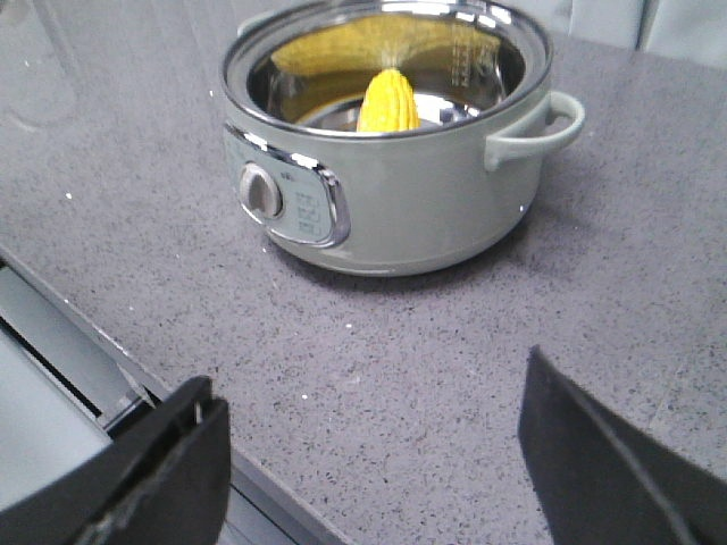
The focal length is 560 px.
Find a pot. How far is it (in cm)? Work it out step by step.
Pixel: (412, 201)
Opposite edges: (225, 137), (575, 137)
Size in pixels = 575 − 225 = 350 px
True size ≈ 22.9 cm
Distance = focal length × true size ÷ size in pixels = 560 × 22.9 ÷ 350 = 36.6 cm
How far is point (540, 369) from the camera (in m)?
0.111
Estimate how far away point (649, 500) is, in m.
0.068
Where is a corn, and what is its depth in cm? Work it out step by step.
Pixel: (390, 107)
Opposite edges: (364, 99), (414, 99)
Size in pixels = 414 − 364 = 50 px
True size ≈ 4.2 cm
Distance = focal length × true size ÷ size in pixels = 560 × 4.2 ÷ 50 = 47.0 cm
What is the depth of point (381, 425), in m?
0.343
